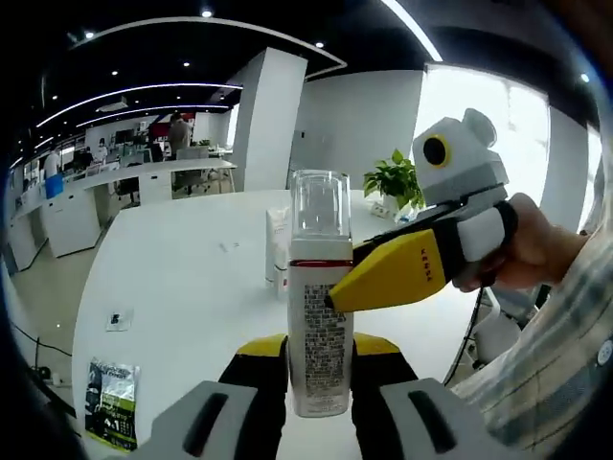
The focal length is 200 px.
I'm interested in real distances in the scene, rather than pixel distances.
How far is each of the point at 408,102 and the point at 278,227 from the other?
8.877 feet

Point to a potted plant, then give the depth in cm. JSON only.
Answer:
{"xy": [396, 182], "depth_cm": 95.5}

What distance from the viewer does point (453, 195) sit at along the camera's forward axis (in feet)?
0.415

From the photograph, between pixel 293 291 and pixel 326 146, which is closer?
pixel 293 291

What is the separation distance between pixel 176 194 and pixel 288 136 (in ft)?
6.154

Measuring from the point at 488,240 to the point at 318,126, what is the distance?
11.623 feet

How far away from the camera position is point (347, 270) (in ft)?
0.283

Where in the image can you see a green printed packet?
[108,407]

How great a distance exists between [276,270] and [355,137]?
2.821m

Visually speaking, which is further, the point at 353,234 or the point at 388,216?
the point at 388,216

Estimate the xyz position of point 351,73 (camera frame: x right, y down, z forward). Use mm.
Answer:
(568, -2701, 2349)

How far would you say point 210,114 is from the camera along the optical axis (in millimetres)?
4655

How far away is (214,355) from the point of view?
0.820 ft

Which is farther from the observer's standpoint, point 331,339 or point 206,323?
point 206,323

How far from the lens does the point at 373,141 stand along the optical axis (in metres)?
2.448

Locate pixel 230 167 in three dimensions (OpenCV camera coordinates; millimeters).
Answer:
(-990, -880, 2096)

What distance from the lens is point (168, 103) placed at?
356.6 cm

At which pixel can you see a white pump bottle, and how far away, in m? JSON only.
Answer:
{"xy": [321, 316], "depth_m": 0.085}

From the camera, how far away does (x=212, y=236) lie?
1.888 ft

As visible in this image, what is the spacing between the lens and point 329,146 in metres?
2.963
